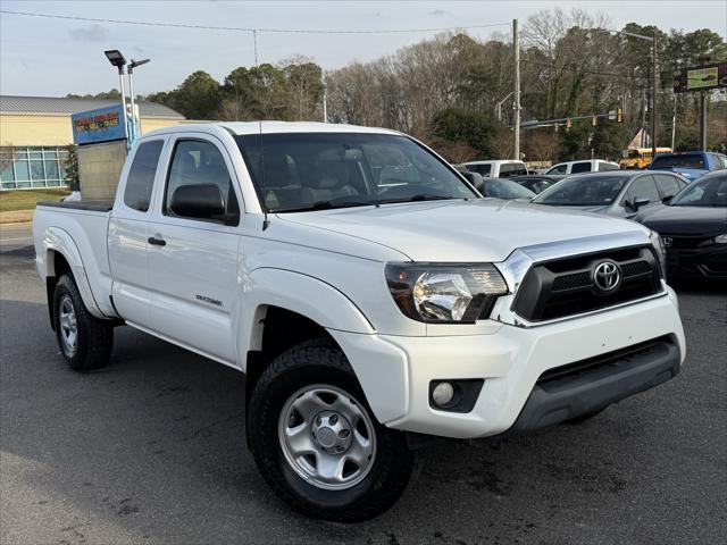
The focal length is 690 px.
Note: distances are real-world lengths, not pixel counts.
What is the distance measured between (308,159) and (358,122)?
55.5 m

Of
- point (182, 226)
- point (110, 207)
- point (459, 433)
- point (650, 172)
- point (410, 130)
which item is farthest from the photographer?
point (410, 130)

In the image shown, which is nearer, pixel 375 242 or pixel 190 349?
pixel 375 242

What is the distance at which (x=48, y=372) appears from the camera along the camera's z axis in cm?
602

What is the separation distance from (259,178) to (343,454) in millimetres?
1595

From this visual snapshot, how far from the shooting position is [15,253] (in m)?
15.1

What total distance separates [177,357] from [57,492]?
271cm

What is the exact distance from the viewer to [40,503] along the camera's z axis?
3582 millimetres

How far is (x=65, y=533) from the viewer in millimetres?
3275

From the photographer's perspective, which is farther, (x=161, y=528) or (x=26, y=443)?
(x=26, y=443)

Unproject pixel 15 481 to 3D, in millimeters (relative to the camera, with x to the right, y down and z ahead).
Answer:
(-1941, 1168, 3846)

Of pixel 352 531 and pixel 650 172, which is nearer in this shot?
pixel 352 531

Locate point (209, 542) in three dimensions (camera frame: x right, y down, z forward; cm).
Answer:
(-70, 123, 315)

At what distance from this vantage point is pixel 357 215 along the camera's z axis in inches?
143

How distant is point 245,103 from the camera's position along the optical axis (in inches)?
2452

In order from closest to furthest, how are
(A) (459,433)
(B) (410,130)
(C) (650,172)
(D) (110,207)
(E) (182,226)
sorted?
(A) (459,433) < (E) (182,226) < (D) (110,207) < (C) (650,172) < (B) (410,130)

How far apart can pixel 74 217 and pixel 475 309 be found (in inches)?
161

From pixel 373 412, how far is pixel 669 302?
5.42 feet

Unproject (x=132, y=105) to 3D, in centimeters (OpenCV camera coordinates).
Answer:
(-831, -602, 2480)

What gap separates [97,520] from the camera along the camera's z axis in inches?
133

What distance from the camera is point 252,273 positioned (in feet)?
11.5

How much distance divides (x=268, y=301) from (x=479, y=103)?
233 ft

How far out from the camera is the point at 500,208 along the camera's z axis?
3916mm
